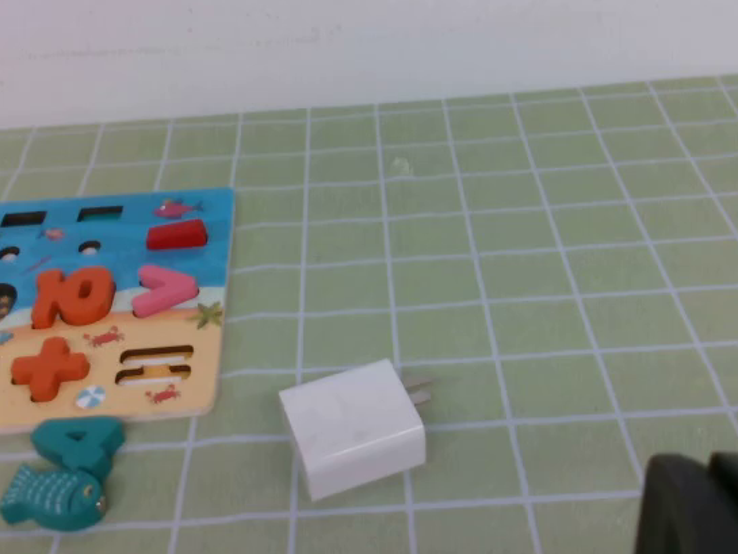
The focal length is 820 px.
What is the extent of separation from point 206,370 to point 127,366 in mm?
40

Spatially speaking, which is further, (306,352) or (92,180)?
(92,180)

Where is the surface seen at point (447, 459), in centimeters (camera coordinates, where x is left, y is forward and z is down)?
(-3.6, 37.3, 8.4)

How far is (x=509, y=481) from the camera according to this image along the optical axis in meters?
0.364

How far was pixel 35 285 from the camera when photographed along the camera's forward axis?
1.471 ft

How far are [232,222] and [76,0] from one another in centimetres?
19.8

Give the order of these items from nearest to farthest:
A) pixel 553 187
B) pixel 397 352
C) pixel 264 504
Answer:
pixel 264 504, pixel 397 352, pixel 553 187

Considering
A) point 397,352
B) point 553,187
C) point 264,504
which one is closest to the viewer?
point 264,504

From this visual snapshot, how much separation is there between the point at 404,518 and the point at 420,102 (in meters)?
0.354

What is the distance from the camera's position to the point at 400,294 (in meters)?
0.457

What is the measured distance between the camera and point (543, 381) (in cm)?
40.7

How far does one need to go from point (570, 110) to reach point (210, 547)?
407mm

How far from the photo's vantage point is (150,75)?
593 mm

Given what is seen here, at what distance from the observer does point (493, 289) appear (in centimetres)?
45.9

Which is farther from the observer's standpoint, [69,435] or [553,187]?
[553,187]

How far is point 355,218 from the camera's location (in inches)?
20.11

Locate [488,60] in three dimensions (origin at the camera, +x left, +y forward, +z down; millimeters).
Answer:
(-88, 606, -160)

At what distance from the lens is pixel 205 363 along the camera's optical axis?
41.2cm

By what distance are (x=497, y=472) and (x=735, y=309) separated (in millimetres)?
172

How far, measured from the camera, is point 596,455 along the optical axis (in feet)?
1.225

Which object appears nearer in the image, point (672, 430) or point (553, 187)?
point (672, 430)

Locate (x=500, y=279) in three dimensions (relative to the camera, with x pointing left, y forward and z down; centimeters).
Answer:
(-7.5, 46.5, 0.2)

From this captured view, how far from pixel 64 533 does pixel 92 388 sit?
2.92 inches
